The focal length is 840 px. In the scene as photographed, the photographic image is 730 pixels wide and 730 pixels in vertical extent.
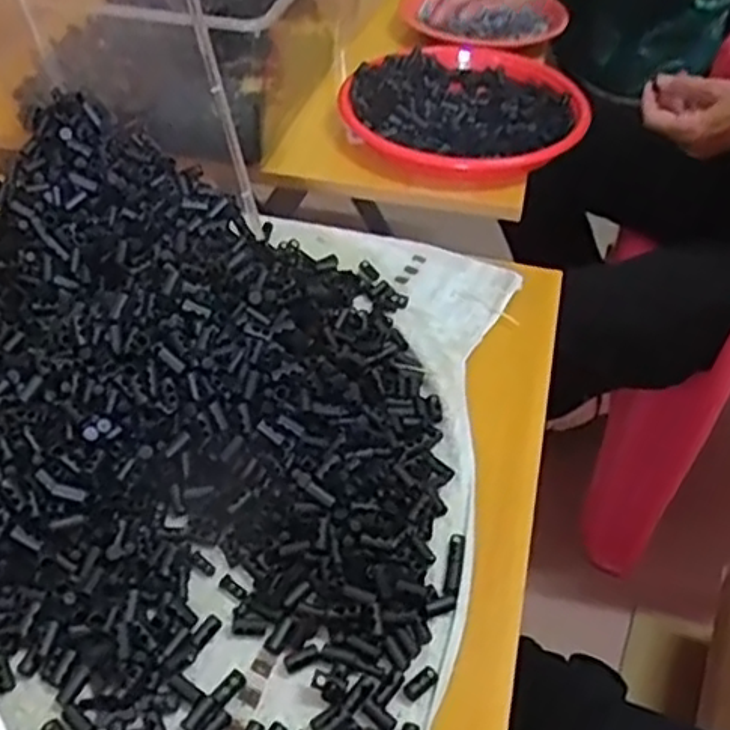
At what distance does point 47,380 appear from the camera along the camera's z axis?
0.494 meters

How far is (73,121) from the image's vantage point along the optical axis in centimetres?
60.5

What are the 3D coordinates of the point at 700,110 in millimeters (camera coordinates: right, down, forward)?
(319, -241, 797)

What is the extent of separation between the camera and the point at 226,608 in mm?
457

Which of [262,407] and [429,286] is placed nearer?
[262,407]

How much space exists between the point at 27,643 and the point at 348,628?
166mm

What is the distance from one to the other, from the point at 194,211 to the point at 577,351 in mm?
483

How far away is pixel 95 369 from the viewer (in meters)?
0.506

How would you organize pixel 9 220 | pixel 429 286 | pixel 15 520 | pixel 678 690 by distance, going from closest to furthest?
1. pixel 15 520
2. pixel 9 220
3. pixel 429 286
4. pixel 678 690

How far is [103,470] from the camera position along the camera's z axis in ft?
1.611

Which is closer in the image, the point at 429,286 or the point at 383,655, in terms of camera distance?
the point at 383,655

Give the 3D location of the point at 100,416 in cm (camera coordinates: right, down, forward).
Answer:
(-15.6, 3.0, 49.6)

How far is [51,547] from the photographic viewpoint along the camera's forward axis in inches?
18.16

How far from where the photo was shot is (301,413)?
20.13 inches

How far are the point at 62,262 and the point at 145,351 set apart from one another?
13.0 centimetres

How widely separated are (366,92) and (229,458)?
0.452 m

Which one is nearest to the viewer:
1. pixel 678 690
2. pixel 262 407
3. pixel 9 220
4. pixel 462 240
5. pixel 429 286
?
pixel 262 407

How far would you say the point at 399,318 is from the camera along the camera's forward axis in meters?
0.627

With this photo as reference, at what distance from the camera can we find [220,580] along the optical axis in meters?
0.470

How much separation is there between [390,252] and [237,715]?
387mm

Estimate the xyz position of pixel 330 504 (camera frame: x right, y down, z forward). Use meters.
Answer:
(-0.020, 0.080, 0.481)

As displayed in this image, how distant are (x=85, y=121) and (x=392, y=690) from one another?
441 mm

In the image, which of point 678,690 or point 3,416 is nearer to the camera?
point 3,416
